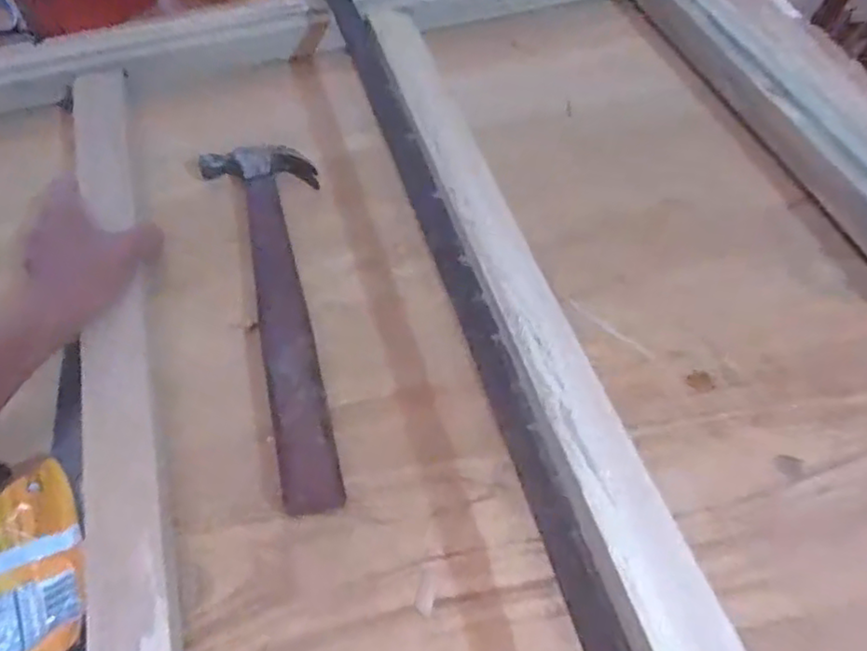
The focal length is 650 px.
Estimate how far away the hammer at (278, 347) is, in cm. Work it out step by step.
Edge pixels: (248, 145), (341, 507)
Real size across the view ≈ 28.6 cm
Size in pixels = √((341 - 248)² + (507 - 145)²) = 374 px
Depth = focal length · real size / size in pixels = 650 · 28.6 / 374 = 49.7 cm
